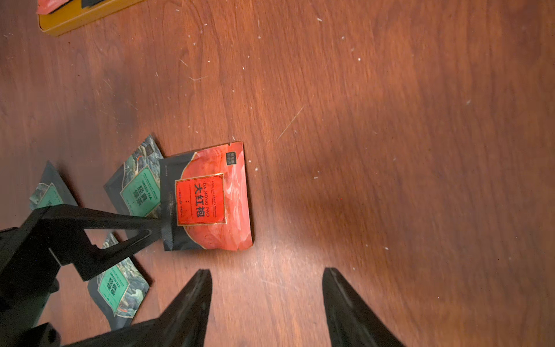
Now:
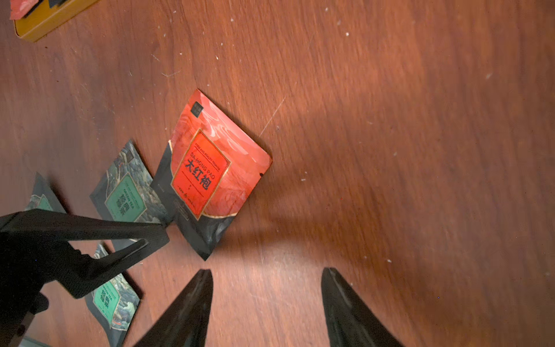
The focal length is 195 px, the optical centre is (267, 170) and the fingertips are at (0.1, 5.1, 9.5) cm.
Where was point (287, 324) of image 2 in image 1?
[294, 307]
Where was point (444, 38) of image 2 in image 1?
[435, 70]
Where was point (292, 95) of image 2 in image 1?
[309, 106]
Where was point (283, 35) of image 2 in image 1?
[304, 54]
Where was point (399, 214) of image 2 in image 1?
[396, 209]
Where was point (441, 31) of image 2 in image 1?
[433, 64]
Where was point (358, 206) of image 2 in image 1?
[362, 201]
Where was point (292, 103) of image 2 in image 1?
[309, 112]
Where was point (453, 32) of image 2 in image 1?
[443, 66]
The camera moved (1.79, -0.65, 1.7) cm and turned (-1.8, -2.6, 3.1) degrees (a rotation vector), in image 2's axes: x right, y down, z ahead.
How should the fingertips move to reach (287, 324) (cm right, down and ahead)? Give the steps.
Match in image 1: (294, 307)
Lens distortion: small
Without the rotation = (294, 307) rotated by (1.8, 2.6, -3.1) degrees = (310, 297)
Shift in y = 297 - 324 = -27 px
Pixels from centre = 297 - 170 = 127 px
Depth = (focal length * move down - pixels from centre * move ahead) / shift = (195 * (-0.65) - 127 * 1.7) / (-27) = (-126.75 - 215.9) / (-27) = -342.65 / (-27) = 12.7 cm
Right of the camera ~ 1.3 cm
Down from the camera ~ 9.4 cm
Offset = (right, down, depth) - fingertips = (1.3, 9.4, 12.7) - (0.1, 5.1, 9.5) = (1.2, 4.3, 3.2) cm
If I closed now, would that point be between the fingertips? no
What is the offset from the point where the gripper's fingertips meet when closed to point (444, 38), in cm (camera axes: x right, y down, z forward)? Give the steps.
Match in image 1: (435, 70)
Lens distortion: small
Without the rotation = (435, 70) rotated by (1.8, 2.6, -3.1) degrees = (448, 48)
Shift in y = 48 - 38 = 10 px
Pixels from centre = 48 - 170 = -122 px
Depth = (focal length * move down - pixels from centre * move ahead) / shift = (195 * (-0.65) - (-122) * 1.7) / 10 = (-126.75 - (-207.4)) / 10 = 80.65 / 10 = 8.1 cm
Right of the camera ~ 7.4 cm
Down from the camera ~ -5.2 cm
Offset = (right, down, depth) - fingertips = (7.4, -5.2, 8.1) - (0.1, 5.1, 9.5) = (7.3, -10.3, -1.4) cm
If I closed now, would that point be between the fingertips? no
